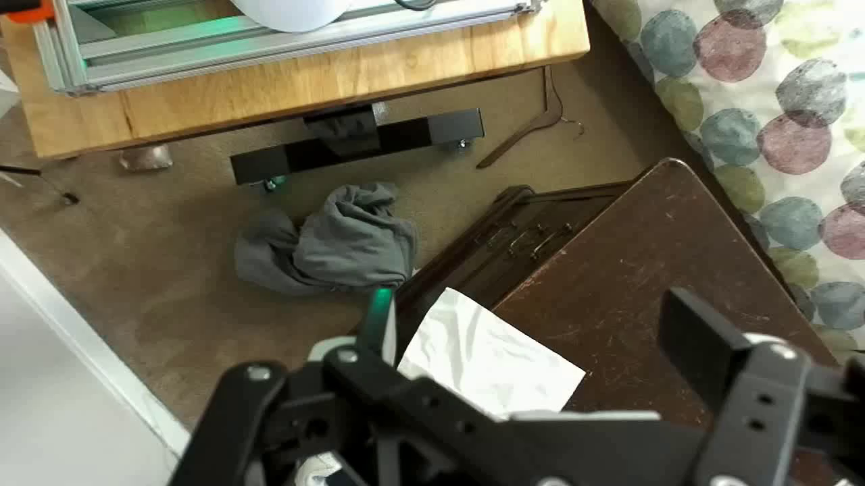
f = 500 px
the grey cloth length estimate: 46.2 cm
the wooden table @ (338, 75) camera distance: 59.1 cm
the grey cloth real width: 21.5 cm
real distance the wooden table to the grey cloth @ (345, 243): 65.7 cm
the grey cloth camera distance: 121.0 cm
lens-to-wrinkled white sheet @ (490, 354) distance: 58.8 cm
